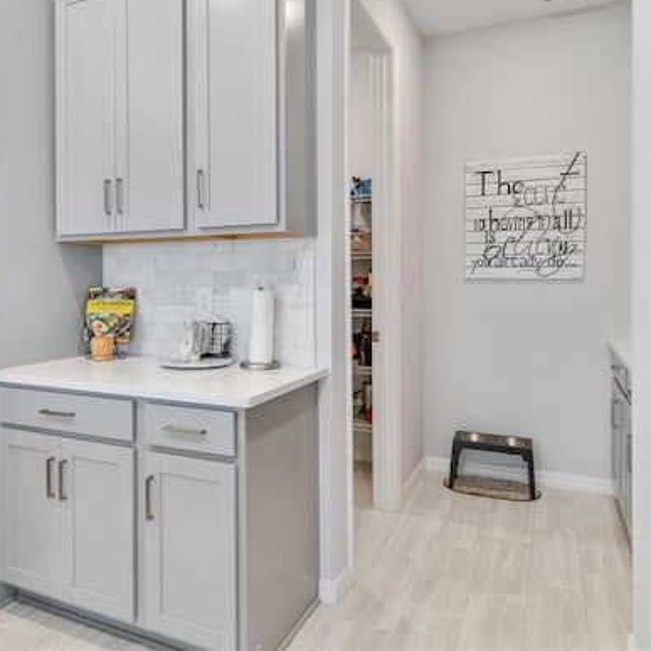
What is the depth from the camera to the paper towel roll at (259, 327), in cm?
227.9
